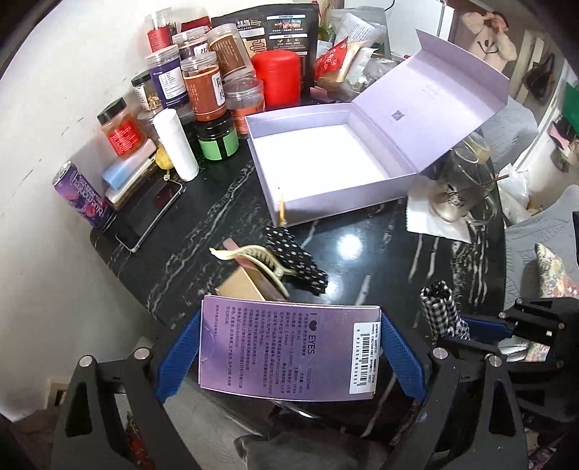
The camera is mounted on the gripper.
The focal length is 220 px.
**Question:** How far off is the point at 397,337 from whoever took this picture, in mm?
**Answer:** 80

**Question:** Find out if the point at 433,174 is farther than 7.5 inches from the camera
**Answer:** yes

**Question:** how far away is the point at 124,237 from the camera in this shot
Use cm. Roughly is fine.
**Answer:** 30

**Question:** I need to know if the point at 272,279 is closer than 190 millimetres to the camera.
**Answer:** no

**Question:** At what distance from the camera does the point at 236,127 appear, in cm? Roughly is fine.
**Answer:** 39

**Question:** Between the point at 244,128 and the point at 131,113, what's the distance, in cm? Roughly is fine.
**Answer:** 23

